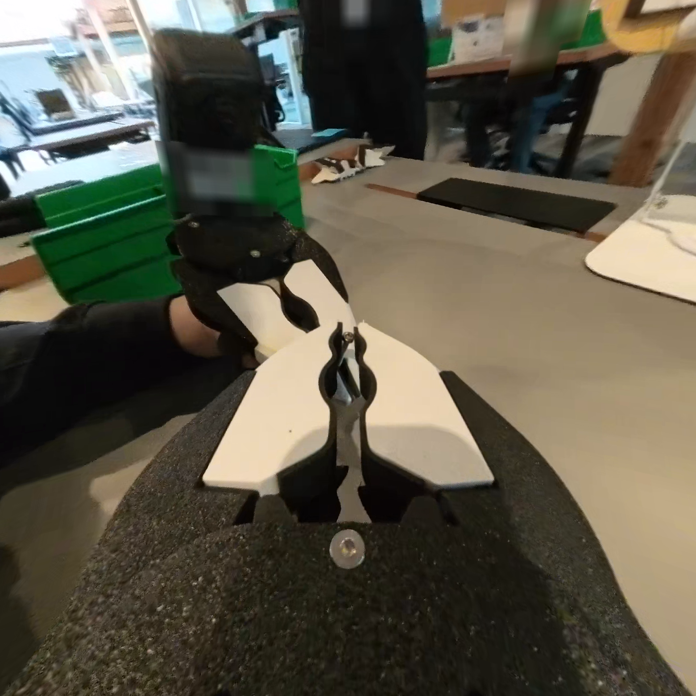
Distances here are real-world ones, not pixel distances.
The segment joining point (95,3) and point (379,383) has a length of 652 centimetres.
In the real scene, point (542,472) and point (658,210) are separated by 44 centimetres, point to point.
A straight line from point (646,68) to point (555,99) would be 191 centimetres long.
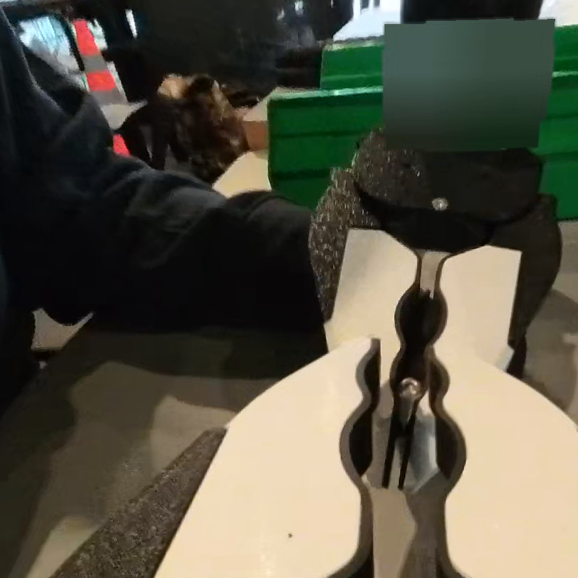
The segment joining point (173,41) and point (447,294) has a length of 145 centimetres.
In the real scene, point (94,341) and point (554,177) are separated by 33 centimetres, point to point.
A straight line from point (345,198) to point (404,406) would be 9 centimetres long.
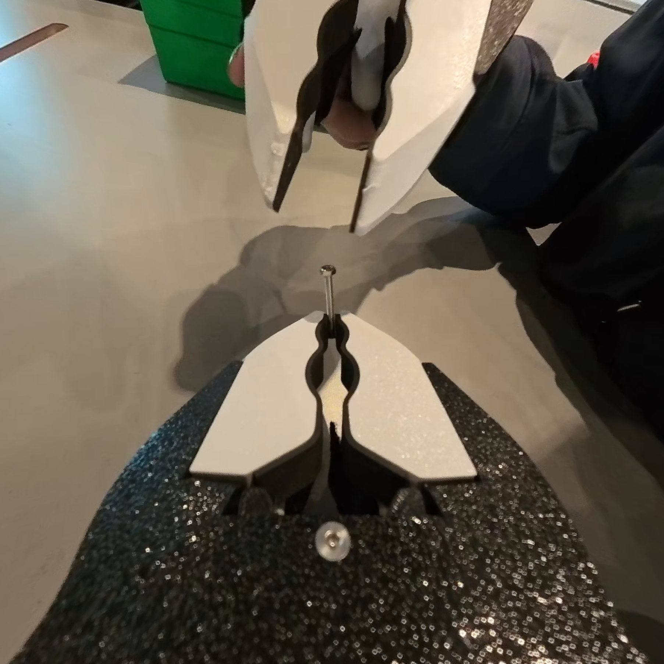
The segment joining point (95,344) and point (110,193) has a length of 15 centimetres.
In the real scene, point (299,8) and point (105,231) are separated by 20 centimetres, point to point.
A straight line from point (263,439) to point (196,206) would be 24 centimetres long.
